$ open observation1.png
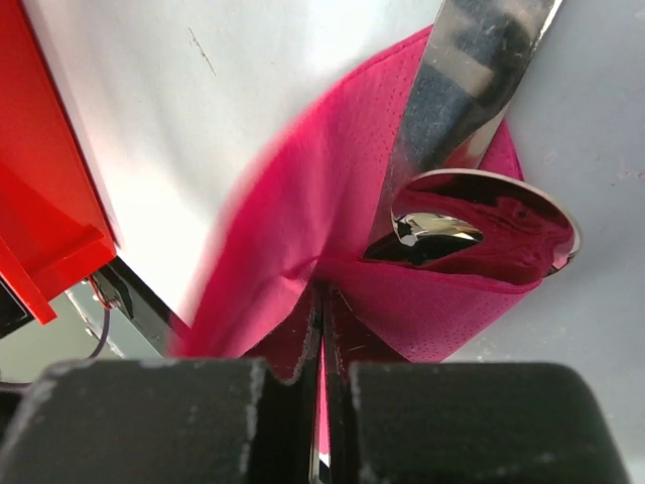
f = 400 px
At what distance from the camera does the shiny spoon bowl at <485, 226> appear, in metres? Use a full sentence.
The shiny spoon bowl at <485, 226> lies at roughly 0.091 metres from the camera.
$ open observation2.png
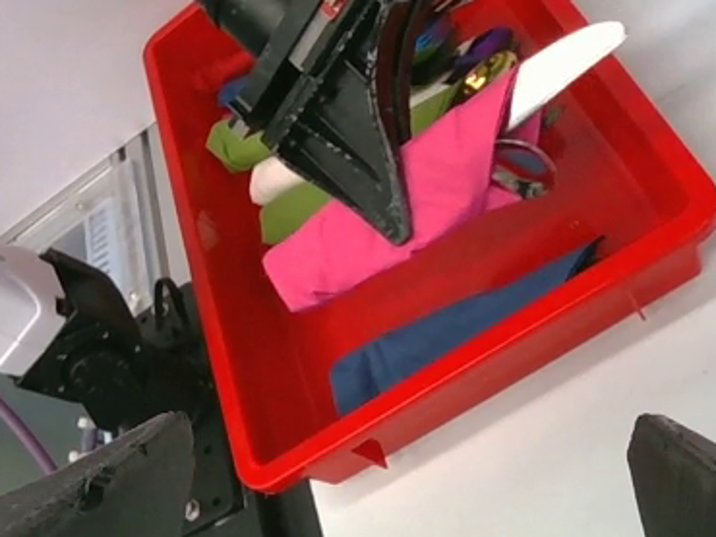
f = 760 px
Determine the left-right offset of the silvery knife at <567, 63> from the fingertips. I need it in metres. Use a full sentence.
Taken left-right from the claw, the silvery knife at <567, 63> is located 0.064 metres to the right.
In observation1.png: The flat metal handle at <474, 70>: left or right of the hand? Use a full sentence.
The lateral correction needed for the flat metal handle at <474, 70> is to the right.
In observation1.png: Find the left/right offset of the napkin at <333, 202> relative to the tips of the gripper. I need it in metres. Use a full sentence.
Laterally, the napkin at <333, 202> lies away from the gripper tips by 0.003 metres to the right.
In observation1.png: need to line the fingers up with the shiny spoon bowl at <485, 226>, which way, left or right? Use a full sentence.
Relative to the end effector, the shiny spoon bowl at <485, 226> falls on the right.
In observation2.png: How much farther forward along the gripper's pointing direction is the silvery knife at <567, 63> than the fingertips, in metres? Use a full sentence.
For the fingertips to be even with the silvery knife at <567, 63>, the arm must advance 0.206 metres.
